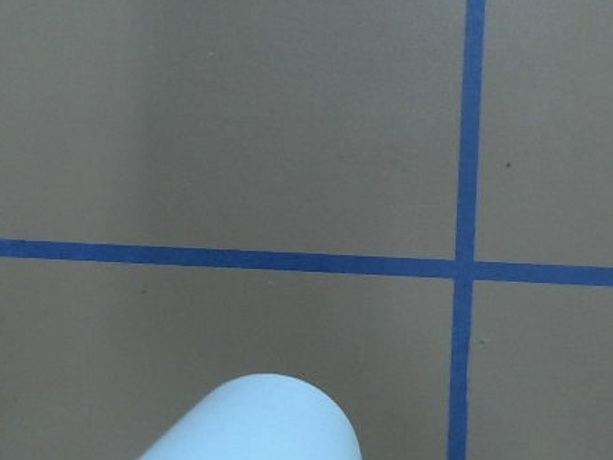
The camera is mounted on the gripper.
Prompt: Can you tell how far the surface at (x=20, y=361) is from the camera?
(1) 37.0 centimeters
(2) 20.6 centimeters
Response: 1

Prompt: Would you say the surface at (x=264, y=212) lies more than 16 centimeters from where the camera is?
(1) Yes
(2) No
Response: 1

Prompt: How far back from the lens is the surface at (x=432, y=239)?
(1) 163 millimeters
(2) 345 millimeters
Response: 2

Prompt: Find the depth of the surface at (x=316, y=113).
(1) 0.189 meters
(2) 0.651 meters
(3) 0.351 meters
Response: 3

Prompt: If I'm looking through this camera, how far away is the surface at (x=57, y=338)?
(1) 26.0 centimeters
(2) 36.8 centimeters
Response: 2

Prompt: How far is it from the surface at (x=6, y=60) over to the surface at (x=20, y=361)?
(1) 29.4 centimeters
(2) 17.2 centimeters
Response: 2

